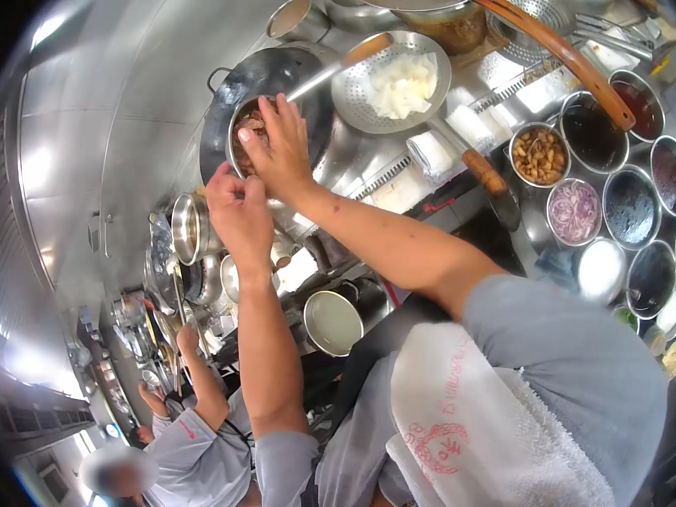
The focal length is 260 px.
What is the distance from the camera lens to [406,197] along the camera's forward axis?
0.552 metres

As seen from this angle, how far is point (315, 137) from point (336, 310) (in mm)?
606

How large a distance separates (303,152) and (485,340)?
0.313 m

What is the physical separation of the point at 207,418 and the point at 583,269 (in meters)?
0.990

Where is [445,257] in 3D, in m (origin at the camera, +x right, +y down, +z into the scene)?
(0.119, 0.004, 0.272)

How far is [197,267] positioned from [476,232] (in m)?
1.360

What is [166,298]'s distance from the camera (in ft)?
3.762

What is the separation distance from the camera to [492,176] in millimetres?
332

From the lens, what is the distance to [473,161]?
0.357m

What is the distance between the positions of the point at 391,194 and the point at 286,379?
43.4 centimetres

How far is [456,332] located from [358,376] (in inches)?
6.44

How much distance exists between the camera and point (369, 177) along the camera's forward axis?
0.650 m

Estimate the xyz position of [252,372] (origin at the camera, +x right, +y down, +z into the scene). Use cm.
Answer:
(-11.5, 15.3, 30.0)

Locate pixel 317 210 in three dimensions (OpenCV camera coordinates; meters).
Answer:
(-0.027, -0.054, 0.324)

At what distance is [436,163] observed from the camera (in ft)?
1.403

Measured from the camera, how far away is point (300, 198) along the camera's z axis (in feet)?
1.062

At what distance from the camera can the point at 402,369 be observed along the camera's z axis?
0.207 m

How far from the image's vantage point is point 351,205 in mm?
320
